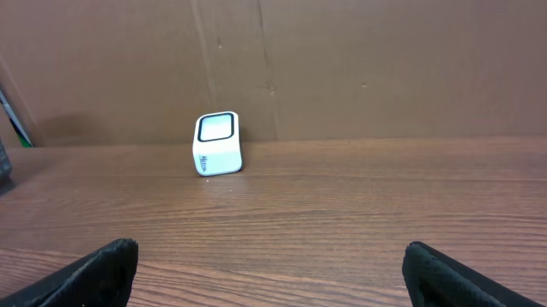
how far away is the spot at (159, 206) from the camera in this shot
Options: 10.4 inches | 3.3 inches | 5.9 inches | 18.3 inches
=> 18.3 inches
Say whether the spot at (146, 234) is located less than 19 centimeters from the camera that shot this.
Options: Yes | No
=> No
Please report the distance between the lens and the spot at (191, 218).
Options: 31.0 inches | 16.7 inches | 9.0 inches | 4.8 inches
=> 16.7 inches
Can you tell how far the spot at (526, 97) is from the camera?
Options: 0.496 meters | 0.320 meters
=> 0.496 meters
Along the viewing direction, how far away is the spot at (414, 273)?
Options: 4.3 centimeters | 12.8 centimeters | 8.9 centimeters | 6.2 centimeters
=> 8.9 centimeters
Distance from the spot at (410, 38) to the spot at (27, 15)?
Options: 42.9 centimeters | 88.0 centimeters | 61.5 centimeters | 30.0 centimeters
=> 88.0 centimeters
